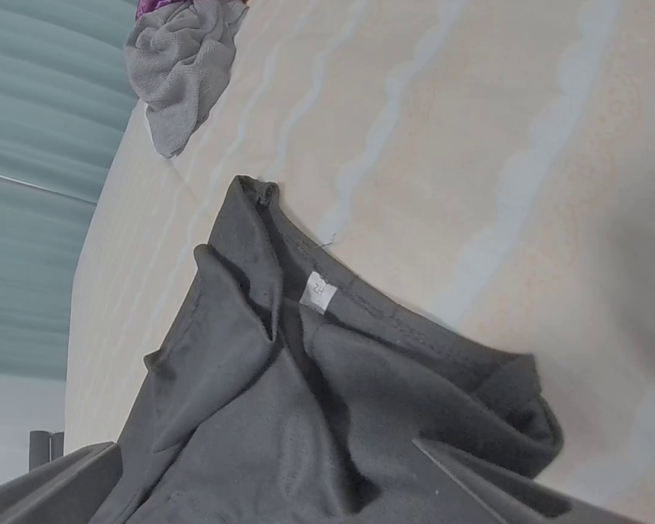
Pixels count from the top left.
> What's the range from the camera to the spot at pixel [245, 480]?
(A) 5 inches (B) 2 inches
A
> What's the range from the camera to the spot at pixel [6, 215]?
(A) 62 inches (B) 43 inches
B
> What's the range from the camera to the spot at pixel [19, 261]?
(A) 49 inches (B) 28 inches
A
> What's the range from the camera to the spot at pixel [354, 186]?
(A) 6 inches (B) 30 inches (C) 3 inches (D) 14 inches
A
> What's the range from the camera to the spot at pixel [244, 310]?
(A) 11 inches (B) 19 inches (C) 6 inches
C
> What's the range from the camera to the spot at pixel [296, 449]? A rough figure will do.
5 inches
> distance the spot at pixel [354, 186] and the spot at pixel [19, 261]
(A) 81 inches (B) 167 inches
A
